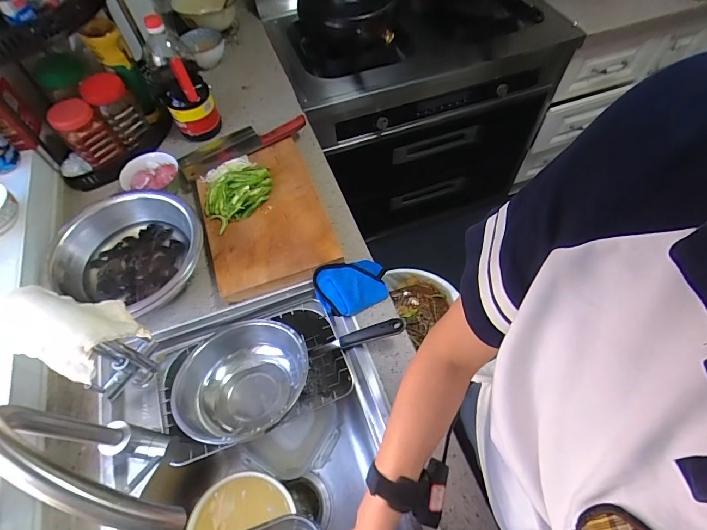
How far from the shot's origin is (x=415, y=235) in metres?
1.76

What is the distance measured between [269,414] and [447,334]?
15.47 inches

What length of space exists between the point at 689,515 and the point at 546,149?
1.57m

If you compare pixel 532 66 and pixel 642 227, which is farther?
pixel 532 66

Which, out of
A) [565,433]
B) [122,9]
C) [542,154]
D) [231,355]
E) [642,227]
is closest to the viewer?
[642,227]

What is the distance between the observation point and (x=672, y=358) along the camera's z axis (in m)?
0.22

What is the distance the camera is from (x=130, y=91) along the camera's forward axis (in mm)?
854

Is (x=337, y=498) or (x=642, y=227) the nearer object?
(x=642, y=227)

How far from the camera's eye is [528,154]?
1.53 meters

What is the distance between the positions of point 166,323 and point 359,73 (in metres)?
0.85

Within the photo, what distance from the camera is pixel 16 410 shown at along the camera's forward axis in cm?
38.2

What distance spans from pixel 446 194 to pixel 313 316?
3.443 ft

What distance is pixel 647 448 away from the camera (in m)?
0.23

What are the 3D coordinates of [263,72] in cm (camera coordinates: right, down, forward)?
(-25.0, -53.9, 106.6)

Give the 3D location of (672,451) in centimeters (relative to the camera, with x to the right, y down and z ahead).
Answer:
(19.3, 11.2, 23.0)

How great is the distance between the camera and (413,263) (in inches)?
74.41

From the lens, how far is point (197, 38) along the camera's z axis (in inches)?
43.83

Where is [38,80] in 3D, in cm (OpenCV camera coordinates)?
(-67.4, -39.6, 81.8)

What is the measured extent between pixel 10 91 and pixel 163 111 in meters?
0.31

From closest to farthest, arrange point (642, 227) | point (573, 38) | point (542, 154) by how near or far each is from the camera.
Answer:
point (642, 227), point (573, 38), point (542, 154)

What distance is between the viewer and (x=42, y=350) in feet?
1.29

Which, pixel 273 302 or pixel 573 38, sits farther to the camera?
pixel 573 38

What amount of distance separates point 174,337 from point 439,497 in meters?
0.53
